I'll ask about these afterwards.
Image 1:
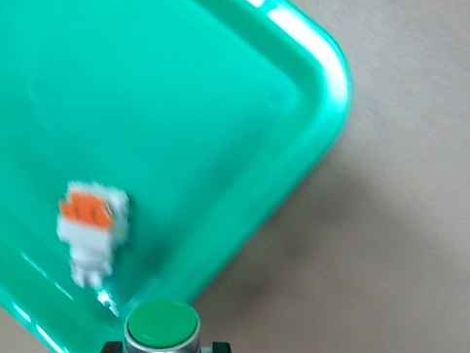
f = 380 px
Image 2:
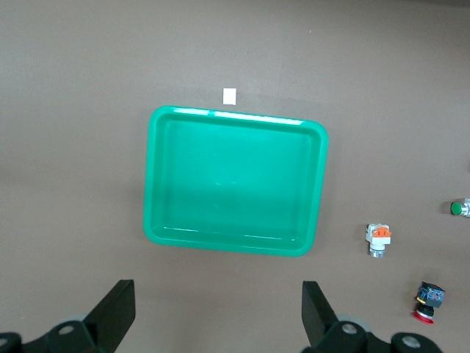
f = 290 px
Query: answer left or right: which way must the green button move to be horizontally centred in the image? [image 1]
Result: right
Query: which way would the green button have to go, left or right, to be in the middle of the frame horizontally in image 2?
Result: left
